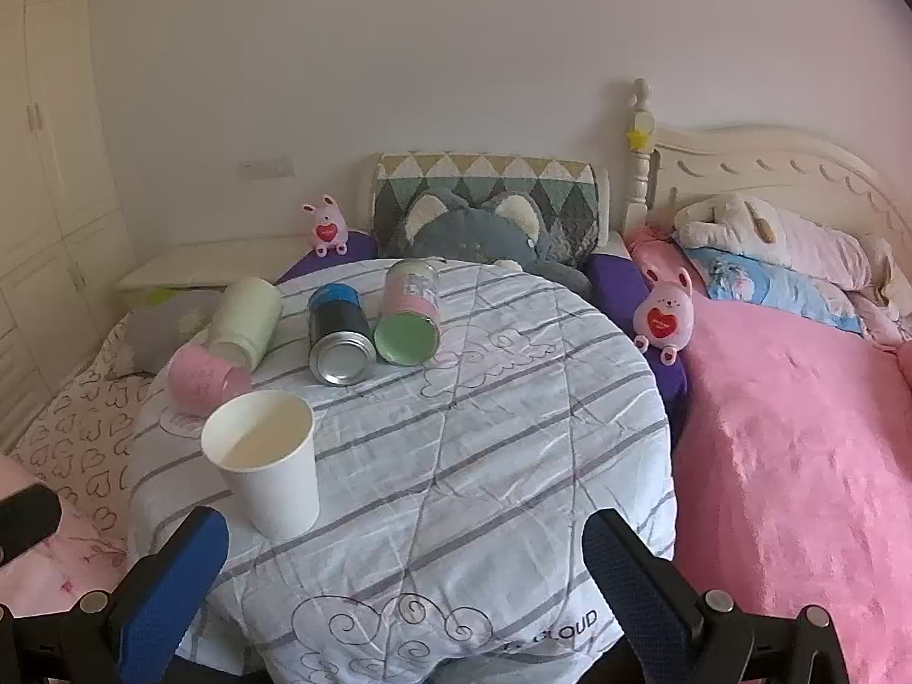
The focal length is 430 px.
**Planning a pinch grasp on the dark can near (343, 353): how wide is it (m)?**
Somewhere near 0.058 metres.

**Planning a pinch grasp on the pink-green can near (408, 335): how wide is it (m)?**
Looks like 0.058 metres.

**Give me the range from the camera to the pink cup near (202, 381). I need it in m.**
Close to 0.357 metres.

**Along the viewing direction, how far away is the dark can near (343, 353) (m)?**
0.394 metres or so.

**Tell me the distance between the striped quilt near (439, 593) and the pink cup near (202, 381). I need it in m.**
approx 0.270 metres

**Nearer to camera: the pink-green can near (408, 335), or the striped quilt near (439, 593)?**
That's the striped quilt.

